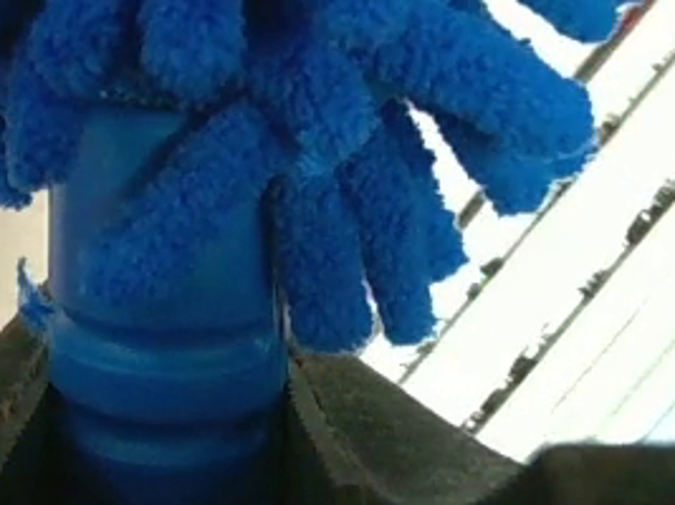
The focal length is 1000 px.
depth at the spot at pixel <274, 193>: 10.0 cm
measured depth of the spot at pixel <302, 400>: 9.7 cm
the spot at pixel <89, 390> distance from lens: 9.8 cm
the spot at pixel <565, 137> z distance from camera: 9.5 cm
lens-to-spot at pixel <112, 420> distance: 10.0 cm
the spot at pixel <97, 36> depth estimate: 8.2 cm
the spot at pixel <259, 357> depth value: 10.3 cm
